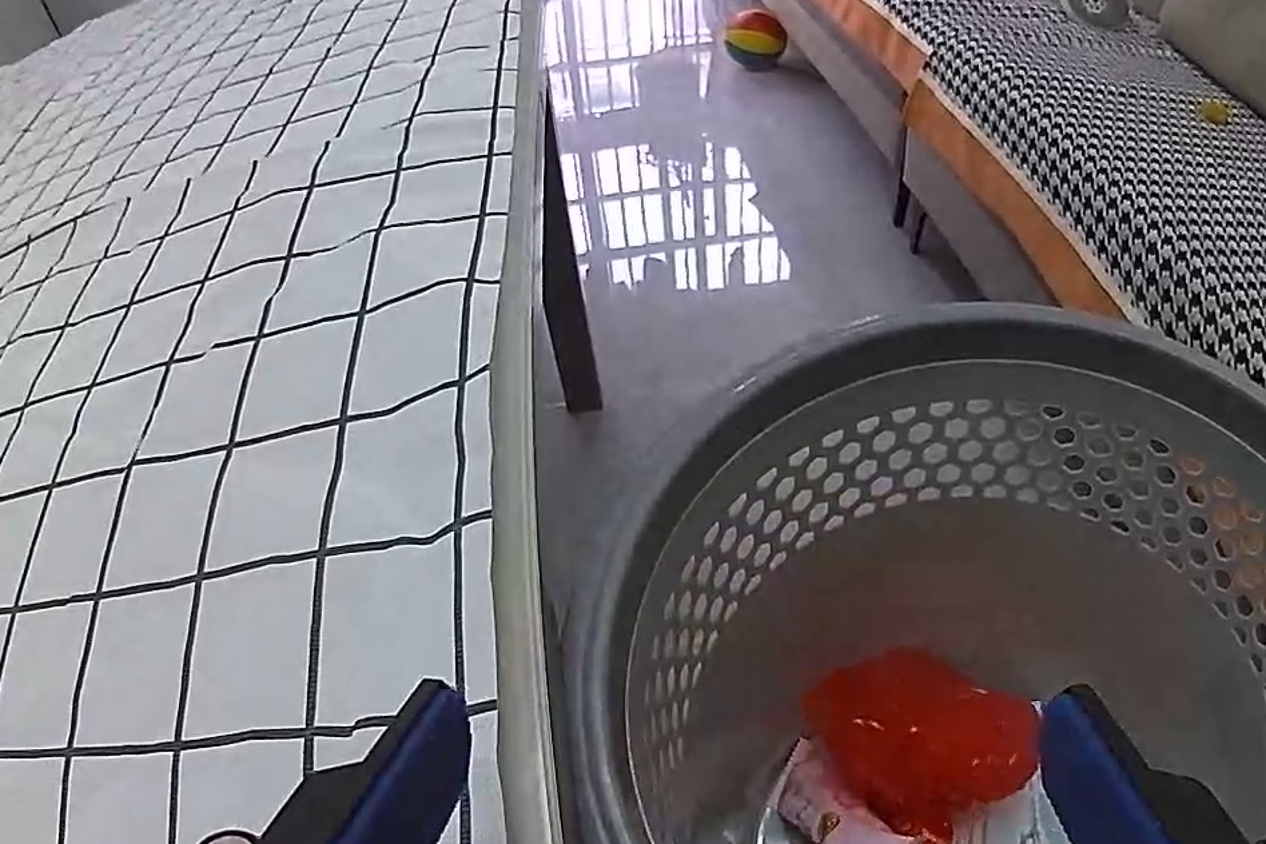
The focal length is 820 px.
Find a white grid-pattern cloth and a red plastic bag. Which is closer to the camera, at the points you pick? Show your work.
White grid-pattern cloth: at (90, 407), depth ~ 21.3 cm
Red plastic bag: at (918, 735), depth ~ 34.8 cm
Compare the depths: 21.3 < 34.8
Answer: white grid-pattern cloth
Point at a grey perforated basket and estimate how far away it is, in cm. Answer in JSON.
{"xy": [1024, 367], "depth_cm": 28.0}
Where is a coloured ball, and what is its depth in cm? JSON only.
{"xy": [757, 40], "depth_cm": 194.5}
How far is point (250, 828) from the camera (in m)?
0.135
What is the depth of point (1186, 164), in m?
0.856
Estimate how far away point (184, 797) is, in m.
0.138
